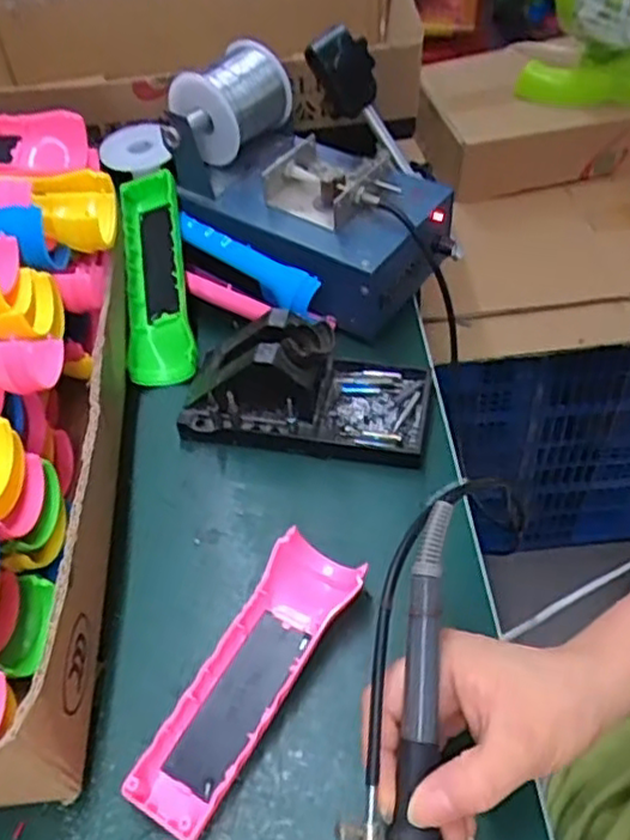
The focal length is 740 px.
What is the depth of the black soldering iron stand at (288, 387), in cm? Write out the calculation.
Edges: (196, 374), (430, 403)
True size ~ 15.2 cm
Apparent size = sqrt((430 - 196)**2 + (403 - 374)**2) = 236 px
Distance from the camera = focal length * true size / apparent size = 740 * 15.2 / 236 = 47.7 cm
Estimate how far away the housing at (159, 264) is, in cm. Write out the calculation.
Edges: (154, 171), (164, 387)
True size ~ 15.5 cm
Apparent size = sqrt((164 - 154)**2 + (387 - 171)**2) = 216 px
Distance from the camera = focal length * true size / apparent size = 740 * 15.5 / 216 = 53.1 cm
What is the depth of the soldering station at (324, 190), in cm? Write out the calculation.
Edges: (168, 90), (453, 312)
True size ~ 26.5 cm
Apparent size = sqrt((453 - 168)**2 + (312 - 90)**2) = 361 px
Distance from the camera = focal length * true size / apparent size = 740 * 26.5 / 361 = 54.3 cm
